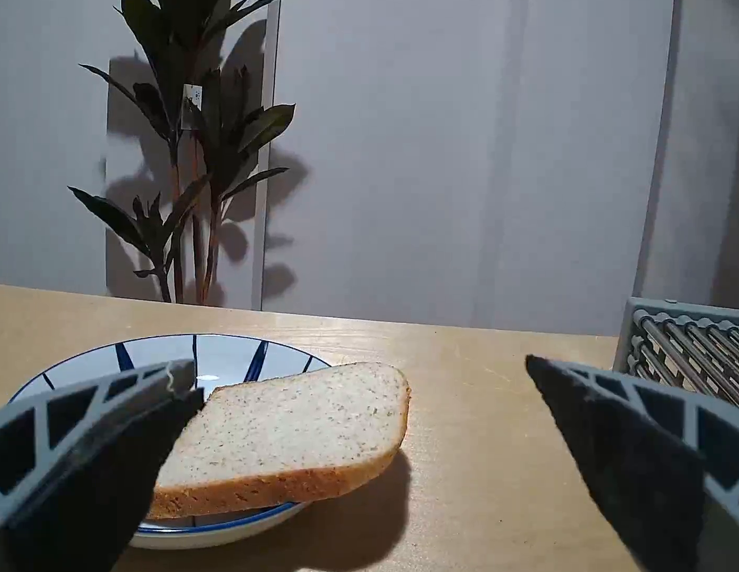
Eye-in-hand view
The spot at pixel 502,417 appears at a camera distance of 15 inches.
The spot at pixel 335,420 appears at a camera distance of 11 inches.
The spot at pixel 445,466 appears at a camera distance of 13 inches.
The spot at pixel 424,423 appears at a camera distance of 14 inches.
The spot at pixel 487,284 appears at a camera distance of 68 inches.
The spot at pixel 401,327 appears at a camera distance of 21 inches.
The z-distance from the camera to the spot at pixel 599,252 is 65 inches.
